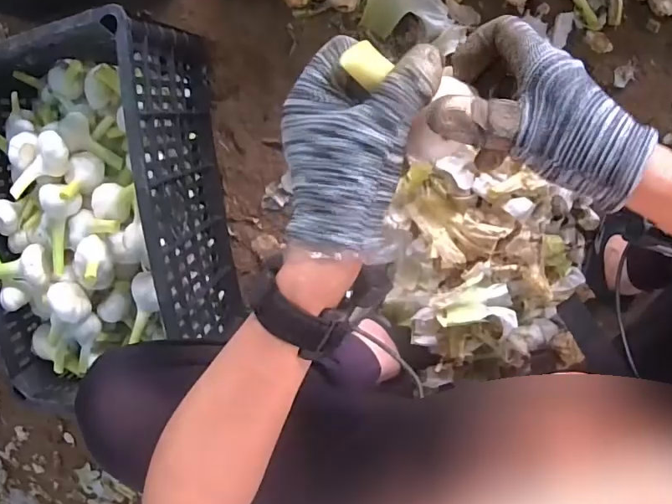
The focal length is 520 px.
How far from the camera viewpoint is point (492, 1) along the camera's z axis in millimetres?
600

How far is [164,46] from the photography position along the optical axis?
21.73 inches

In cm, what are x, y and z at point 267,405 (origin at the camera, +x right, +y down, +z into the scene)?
(-4.3, 9.2, 29.8)

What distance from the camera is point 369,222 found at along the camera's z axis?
266 millimetres

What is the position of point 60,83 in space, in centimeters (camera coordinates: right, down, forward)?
(-36.9, -19.8, 57.6)

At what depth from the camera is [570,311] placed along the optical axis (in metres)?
0.55

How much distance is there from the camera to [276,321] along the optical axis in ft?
0.93

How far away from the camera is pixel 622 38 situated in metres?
0.59

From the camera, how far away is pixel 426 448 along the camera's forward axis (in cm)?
76.9

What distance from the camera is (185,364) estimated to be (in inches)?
13.88

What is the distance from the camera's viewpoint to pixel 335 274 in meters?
0.28

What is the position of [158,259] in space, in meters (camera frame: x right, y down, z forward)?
(-0.185, 0.013, 0.517)
